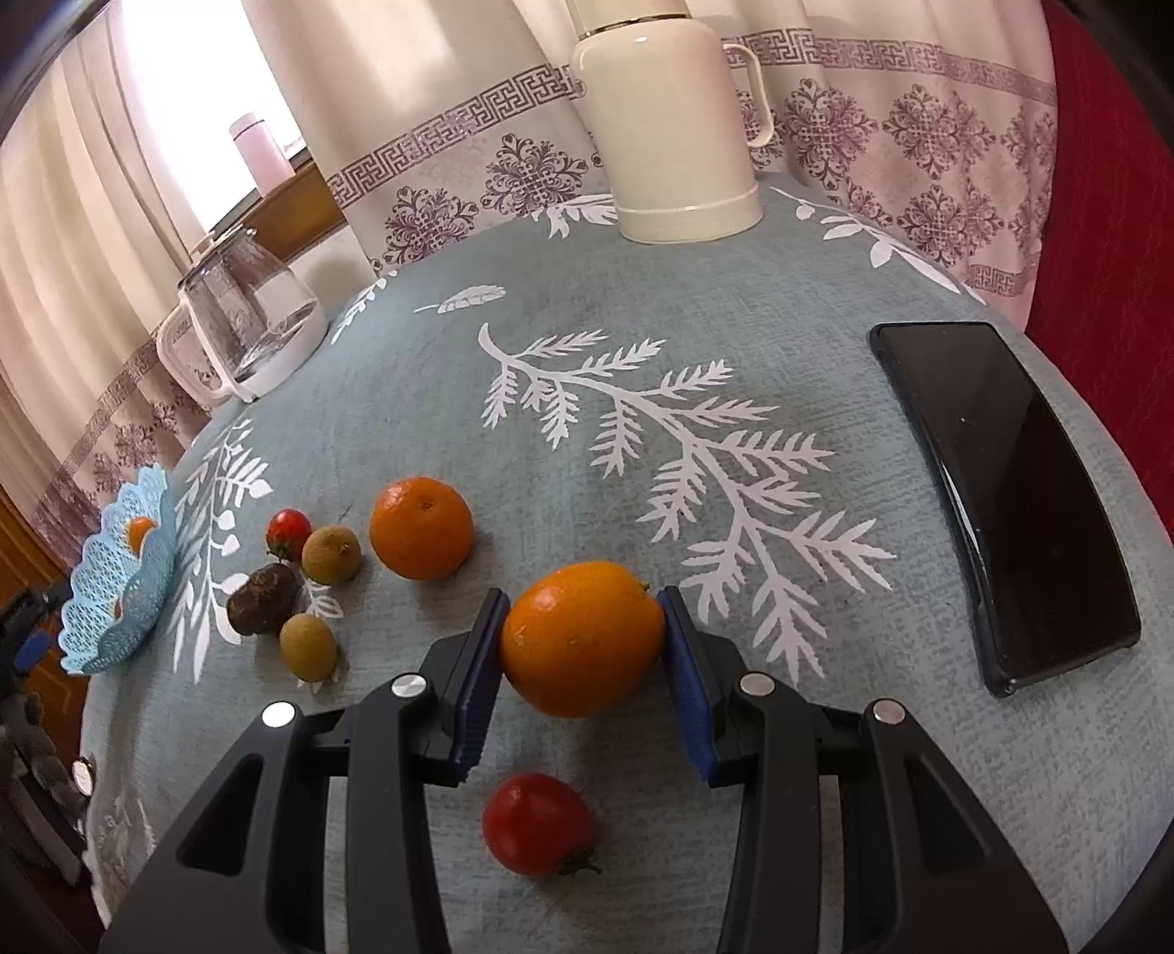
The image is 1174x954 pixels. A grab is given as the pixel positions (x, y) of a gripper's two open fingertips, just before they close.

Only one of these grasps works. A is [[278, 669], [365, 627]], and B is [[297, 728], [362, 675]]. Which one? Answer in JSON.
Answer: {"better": "A", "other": "misses"}

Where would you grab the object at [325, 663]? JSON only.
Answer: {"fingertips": [[296, 704], [342, 602]]}

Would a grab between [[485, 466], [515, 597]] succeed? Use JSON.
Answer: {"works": false, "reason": "slips"}

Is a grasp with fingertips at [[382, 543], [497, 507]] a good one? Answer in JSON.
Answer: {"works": true}

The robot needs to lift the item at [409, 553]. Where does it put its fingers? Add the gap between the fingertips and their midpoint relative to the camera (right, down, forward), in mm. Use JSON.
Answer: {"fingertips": [[381, 598], [487, 488]], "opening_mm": 61, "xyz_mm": [-57, 23, 167]}

